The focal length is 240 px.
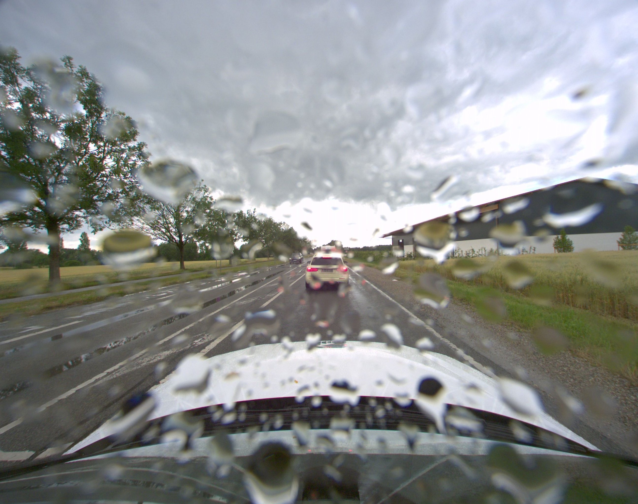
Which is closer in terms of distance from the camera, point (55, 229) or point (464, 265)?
point (464, 265)

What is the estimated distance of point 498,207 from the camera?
33146 mm

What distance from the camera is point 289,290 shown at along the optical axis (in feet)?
31.5

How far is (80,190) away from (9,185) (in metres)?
3.37

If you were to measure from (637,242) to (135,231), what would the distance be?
6466 centimetres

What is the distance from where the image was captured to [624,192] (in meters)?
32.7

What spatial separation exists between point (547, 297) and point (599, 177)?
39306 mm

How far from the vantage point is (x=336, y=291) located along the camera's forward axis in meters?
9.32

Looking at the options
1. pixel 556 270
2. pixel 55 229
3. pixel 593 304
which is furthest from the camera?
pixel 55 229

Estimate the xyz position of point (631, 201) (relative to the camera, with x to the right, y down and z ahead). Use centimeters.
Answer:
(4216, -657, 3262)

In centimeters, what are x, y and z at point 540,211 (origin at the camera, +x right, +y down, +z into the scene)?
(2990, -528, 3295)

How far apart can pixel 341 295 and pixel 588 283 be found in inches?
280

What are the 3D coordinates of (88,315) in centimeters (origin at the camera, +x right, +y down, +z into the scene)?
(-698, 189, 709)

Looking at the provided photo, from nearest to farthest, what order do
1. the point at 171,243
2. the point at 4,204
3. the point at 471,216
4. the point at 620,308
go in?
the point at 620,308
the point at 4,204
the point at 171,243
the point at 471,216

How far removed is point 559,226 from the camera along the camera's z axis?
32.8 m

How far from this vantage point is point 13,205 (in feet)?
44.0

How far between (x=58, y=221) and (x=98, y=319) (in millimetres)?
14888

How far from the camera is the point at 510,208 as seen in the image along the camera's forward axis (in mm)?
32937

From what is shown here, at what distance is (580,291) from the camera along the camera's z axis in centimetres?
695

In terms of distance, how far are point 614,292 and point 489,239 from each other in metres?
34.1

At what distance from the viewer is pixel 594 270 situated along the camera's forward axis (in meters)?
8.22

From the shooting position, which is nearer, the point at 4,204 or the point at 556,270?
the point at 556,270

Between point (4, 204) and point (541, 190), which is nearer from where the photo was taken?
point (4, 204)
